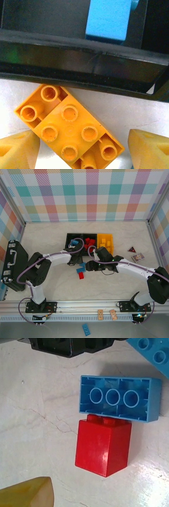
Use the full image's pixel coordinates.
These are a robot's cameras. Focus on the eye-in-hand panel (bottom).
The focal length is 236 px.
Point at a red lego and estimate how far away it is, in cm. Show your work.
Location: (102, 446)
Endpoints: (99, 475), (106, 417)
Span in pixels = sqrt((106 - 99)^2 + (475 - 417)^2) = 58 px
Actual span ≈ 4.4 cm
Depth = focal length * actual span / span in pixels = 236 * 4.4 / 58 = 17.9 cm
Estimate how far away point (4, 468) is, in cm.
29.9
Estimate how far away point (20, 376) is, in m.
0.279
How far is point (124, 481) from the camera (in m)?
0.203
